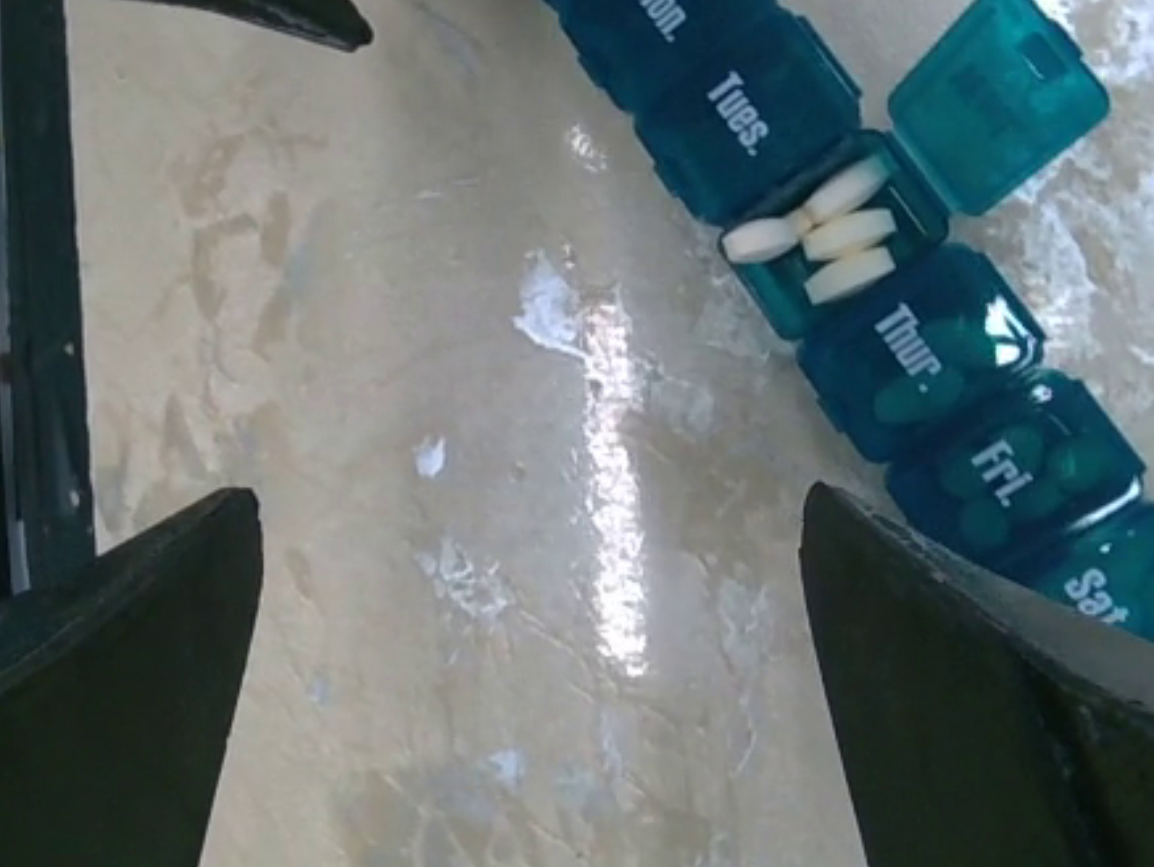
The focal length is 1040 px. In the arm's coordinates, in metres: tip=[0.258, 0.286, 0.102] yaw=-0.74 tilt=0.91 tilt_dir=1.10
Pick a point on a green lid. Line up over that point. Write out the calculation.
Green lid: pixel (1005, 93)
Where the gripper would land: (662, 461)
Offset right in the picture ≈ 0.067 m
Offset up in the picture ≈ 0.067 m
Picture right, in the arm's axes = (cos(yaw), sin(yaw)) = (cos(-0.74), sin(-0.74)) = (0.738, -0.674)
Picture up, in the arm's axes = (-sin(yaw), cos(yaw)) = (0.674, 0.738)
Move = offset right × picture right + offset up × picture up = 0.067 × (0.738, -0.674) + 0.067 × (0.674, 0.738) = (0.095, 0.004) m
New position = tip + move = (0.258, 0.286) + (0.095, 0.004) = (0.353, 0.290) m
Length of the move = √(0.095² + 0.004²) = 0.095 m
Already lined up (within 0.02 m)? 0.095 ≥ 0.02, so no
